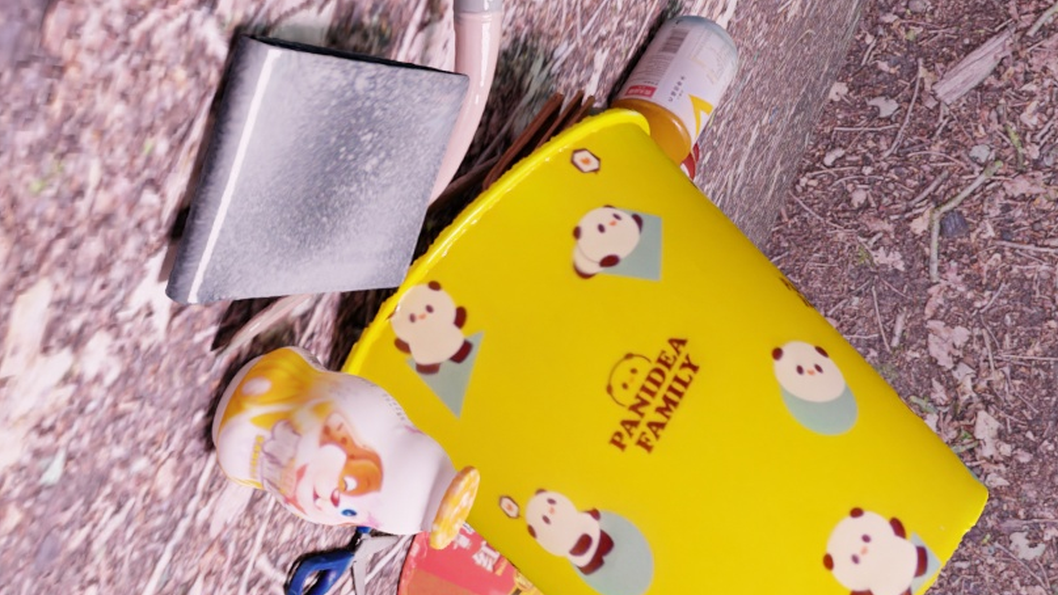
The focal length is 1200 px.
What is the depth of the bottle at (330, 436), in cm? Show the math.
Opposite edges: (222, 394), (468, 517)
Actual size: about 11.4 cm
Size in pixels = sqrt((468 - 222)^2 + (517 - 394)^2) = 275 px
Distance = focal length * actual size / size in pixels = 1200 * 11.4 / 275 = 49.7 cm
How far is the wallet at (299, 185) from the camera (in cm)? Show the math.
Opposite edges: (313, 45), (248, 299)
Actual size: about 9.9 cm
Size in pixels = sqrt((313 - 248)^2 + (299 - 45)^2) = 262 px
Distance = focal length * actual size / size in pixels = 1200 * 9.9 / 262 = 45.3 cm
